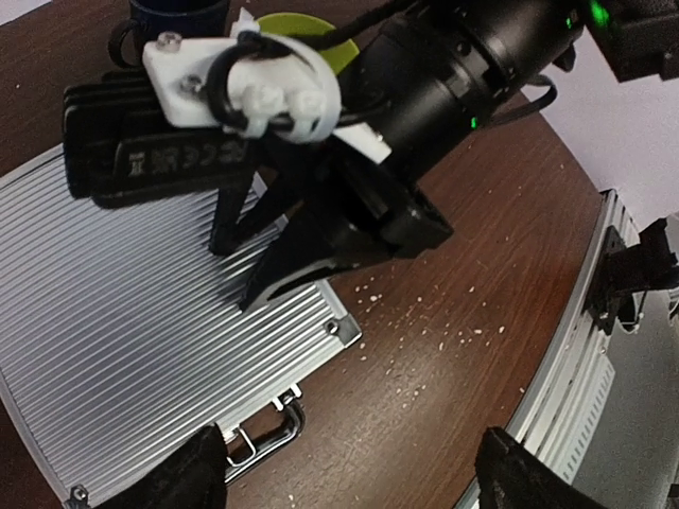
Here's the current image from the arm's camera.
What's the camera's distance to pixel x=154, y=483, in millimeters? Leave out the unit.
60
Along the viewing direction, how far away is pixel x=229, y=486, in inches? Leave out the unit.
8.1
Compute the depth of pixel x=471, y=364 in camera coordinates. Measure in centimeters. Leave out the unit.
30.8
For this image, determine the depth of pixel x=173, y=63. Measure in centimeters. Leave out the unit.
7.1
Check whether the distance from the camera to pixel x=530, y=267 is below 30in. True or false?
true
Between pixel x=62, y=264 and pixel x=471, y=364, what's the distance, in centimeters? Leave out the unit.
32.5
